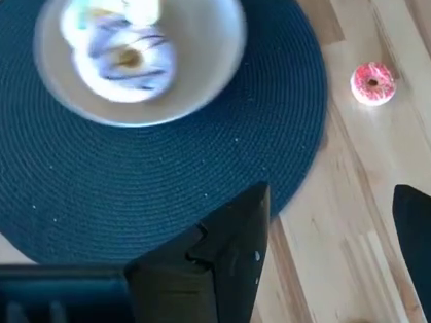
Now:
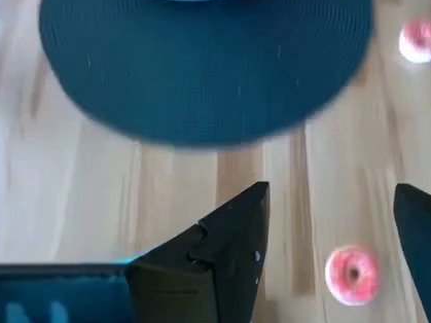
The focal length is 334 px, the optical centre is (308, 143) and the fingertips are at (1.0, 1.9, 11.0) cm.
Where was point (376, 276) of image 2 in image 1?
out of view
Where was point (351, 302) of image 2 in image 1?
out of view
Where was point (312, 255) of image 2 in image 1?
out of view
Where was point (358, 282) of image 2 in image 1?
out of view
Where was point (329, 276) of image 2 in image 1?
out of view
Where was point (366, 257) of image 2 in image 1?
out of view
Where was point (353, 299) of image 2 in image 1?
out of view
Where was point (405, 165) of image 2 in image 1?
[386, 224]
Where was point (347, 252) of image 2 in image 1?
out of view
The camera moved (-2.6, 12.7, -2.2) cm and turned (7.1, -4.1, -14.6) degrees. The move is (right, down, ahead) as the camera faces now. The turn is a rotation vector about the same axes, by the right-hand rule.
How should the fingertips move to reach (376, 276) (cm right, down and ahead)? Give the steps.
In image 1: out of view, so can't triangulate
Depth ≈ 30.7 cm
Right of the camera ≈ 6.3 cm
Down from the camera ≈ 12.4 cm
Offset = (right, down, depth) - fingertips = (6.3, 12.4, 30.7) - (1.0, 1.9, 11.0) = (5.3, 10.5, 19.7) cm
Between the fingers? no
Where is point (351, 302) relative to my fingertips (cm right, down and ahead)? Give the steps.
In image 1: out of view, so can't triangulate
Depth ≈ 29.6 cm
Right of the camera = (x - centre x) × depth / focal length = (351 - 308) × 29.6 / 334 = 3.8 cm
Down from the camera = (y - centre y) × depth / focal length = (302 - 143) × 29.6 / 334 = 14.1 cm
Offset = (right, down, depth) - fingertips = (3.8, 14.1, 29.6) - (1.0, 1.9, 11.0) = (2.8, 12.2, 18.6) cm
Between the fingers? no
